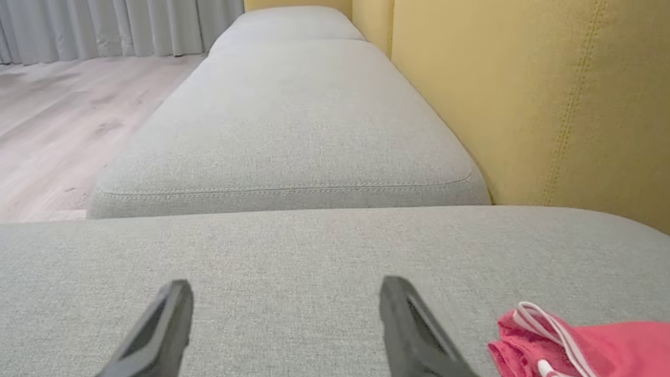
Prompt: Tell me if the surface at 559,164 is beyond 0.9 metres from the camera.
[a] Yes
[b] No
Response: b

Prompt: Check whether the distance from the camera to the surface at 414,218 exceeds 0.33 metres.
[a] Yes
[b] No
Response: a

Prompt: How long would a straight line from the surface at 414,218 to the surface at 30,49 be?
[a] 11.4 metres
[b] 19.1 metres
[c] 6.8 metres
[d] 4.0 metres
Response: d

